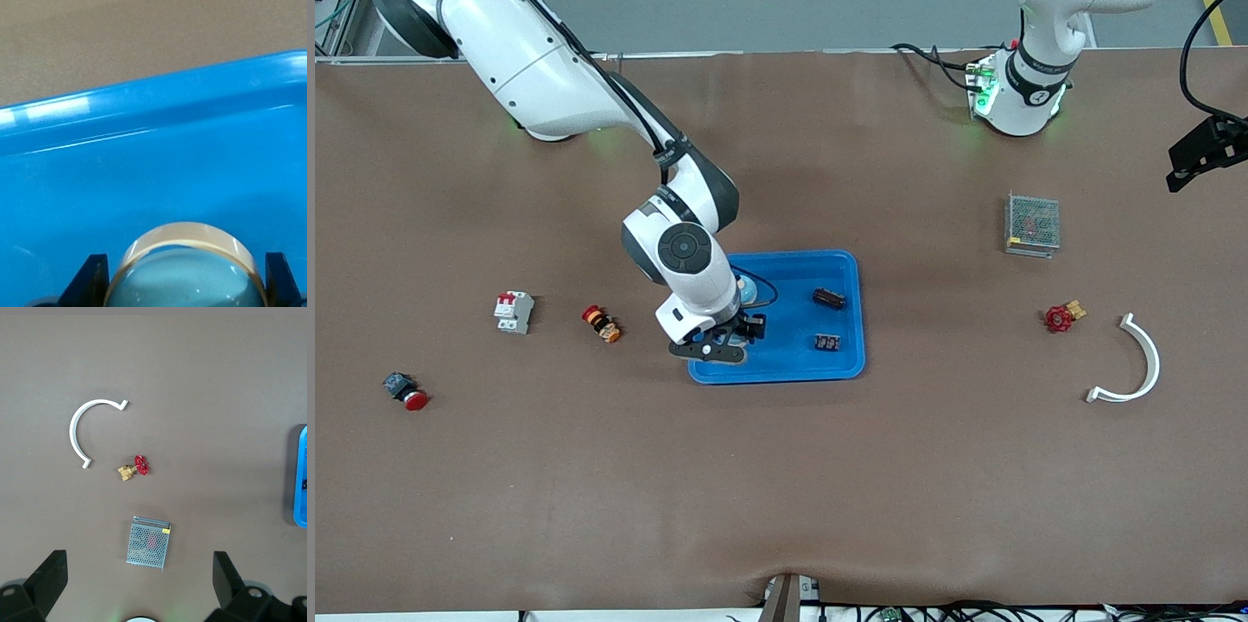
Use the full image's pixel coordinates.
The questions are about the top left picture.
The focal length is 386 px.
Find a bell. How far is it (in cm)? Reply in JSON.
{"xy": [187, 296], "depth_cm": 12.0}
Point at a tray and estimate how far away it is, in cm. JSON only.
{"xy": [189, 102], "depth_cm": 16.6}
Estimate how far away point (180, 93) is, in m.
0.165
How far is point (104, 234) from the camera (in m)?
0.206
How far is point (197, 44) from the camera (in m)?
0.195
